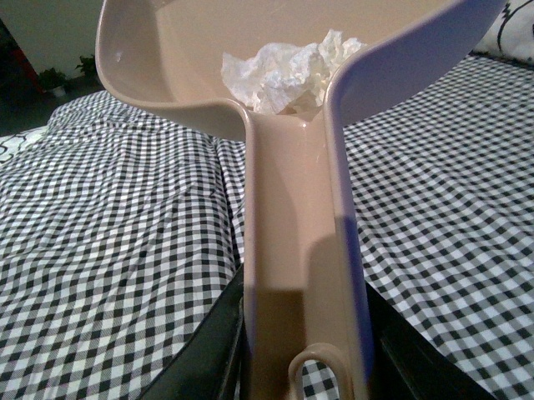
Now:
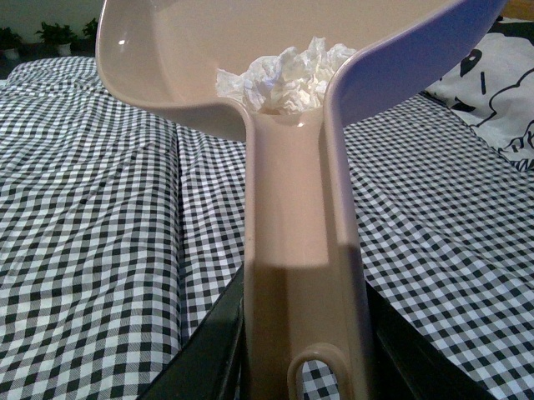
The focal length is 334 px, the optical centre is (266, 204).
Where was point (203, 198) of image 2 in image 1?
hidden
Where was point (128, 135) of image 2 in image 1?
[166, 177]
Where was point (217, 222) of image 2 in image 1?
hidden
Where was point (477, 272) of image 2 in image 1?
out of view
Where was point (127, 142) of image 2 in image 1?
[166, 187]
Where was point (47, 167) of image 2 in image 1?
[82, 237]
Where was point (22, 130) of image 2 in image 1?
[56, 190]
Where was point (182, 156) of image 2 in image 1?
[229, 191]
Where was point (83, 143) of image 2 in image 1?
[119, 197]
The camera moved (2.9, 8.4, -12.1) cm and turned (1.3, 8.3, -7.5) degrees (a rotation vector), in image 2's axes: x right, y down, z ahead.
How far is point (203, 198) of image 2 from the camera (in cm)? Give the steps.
Match in image 1: hidden, so can't triangulate
Depth by eye ≈ 64.4 cm
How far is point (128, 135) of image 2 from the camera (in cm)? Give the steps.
Match in image 1: (166, 177)
Lens distortion: small
With the camera's turn undone = (166, 177) rotated by (-1.3, -8.3, 7.5) degrees = (115, 167)
Disparity in y = 167 − 135 = 32 px
Pixels from centre = 167 − 204 = -37 px
Depth = (focal length × move down − pixels from centre × move ahead) / disparity = (334 × 8.4 − (-37) × (-12.1)) / 32 = (2805.6 − 447.7) / 32 = 2357.9 / 32 = 73.7 cm
